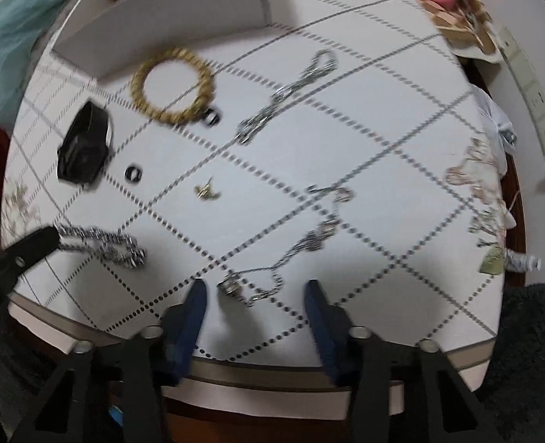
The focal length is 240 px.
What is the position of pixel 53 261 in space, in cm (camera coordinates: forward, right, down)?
(16.0, -20.8, 3.8)

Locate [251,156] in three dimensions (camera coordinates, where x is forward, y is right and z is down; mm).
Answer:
(142, -12, -39)

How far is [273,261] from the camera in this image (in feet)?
0.448

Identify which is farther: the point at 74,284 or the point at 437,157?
the point at 74,284

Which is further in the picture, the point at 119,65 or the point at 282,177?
the point at 119,65

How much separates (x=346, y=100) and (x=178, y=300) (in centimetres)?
16.7

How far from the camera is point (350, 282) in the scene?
0.428 feet

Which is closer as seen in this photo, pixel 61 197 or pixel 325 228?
pixel 325 228

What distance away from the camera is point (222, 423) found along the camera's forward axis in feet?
0.428

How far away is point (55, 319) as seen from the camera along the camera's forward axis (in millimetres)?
157

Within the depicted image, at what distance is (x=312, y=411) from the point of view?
0.409 feet

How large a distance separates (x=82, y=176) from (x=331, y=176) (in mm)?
180

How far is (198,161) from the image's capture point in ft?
0.480

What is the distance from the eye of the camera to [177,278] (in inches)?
5.62

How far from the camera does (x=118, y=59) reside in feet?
0.495

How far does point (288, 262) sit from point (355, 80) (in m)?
0.126

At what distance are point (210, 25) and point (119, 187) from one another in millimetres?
145
